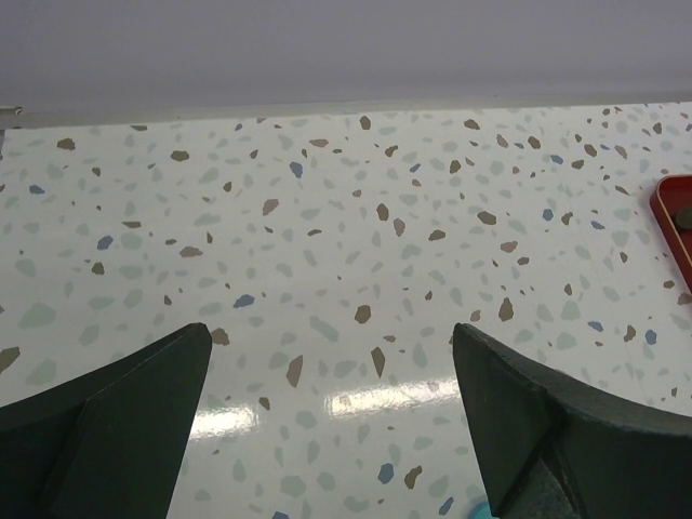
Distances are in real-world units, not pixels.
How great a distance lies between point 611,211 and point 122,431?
51.8 centimetres

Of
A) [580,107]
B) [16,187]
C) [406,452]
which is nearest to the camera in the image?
[406,452]

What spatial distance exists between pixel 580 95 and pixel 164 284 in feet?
1.791

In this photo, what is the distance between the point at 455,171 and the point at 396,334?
202 mm

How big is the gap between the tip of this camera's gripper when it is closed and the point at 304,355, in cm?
23.2

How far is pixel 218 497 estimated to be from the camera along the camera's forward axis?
32.0 centimetres

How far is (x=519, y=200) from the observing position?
46.3 cm

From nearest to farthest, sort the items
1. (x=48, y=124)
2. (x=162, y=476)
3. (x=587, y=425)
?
(x=587, y=425) → (x=162, y=476) → (x=48, y=124)

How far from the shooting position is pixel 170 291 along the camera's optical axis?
0.381 metres

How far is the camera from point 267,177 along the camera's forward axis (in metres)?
0.441

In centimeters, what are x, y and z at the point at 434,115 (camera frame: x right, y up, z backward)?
(9.7, 17.6, -50.0)

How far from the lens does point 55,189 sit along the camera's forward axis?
41.1 cm

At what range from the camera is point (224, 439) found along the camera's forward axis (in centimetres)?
33.7

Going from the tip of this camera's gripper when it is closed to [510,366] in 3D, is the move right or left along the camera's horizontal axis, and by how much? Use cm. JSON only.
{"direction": "right", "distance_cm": 4.6}

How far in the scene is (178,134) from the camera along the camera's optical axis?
452mm

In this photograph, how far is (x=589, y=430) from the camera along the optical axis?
0.065 metres

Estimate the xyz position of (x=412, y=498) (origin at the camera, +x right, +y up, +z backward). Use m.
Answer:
(0.048, -0.188, -0.334)

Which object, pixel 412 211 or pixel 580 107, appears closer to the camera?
pixel 412 211

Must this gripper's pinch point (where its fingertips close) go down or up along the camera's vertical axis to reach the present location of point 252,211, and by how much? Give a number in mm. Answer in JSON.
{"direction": "up", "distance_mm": 76}

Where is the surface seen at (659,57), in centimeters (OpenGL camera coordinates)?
(38.9, 26.1, -53.0)

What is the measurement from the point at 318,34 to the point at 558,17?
0.862 feet

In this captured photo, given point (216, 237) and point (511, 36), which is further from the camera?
point (511, 36)

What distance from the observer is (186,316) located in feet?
1.227

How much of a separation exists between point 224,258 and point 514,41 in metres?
0.403

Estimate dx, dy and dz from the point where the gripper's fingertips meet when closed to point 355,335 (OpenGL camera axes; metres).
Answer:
(0.010, -0.041, -0.235)

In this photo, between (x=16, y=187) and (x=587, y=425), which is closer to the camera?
(x=587, y=425)

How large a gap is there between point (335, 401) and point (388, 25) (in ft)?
1.246
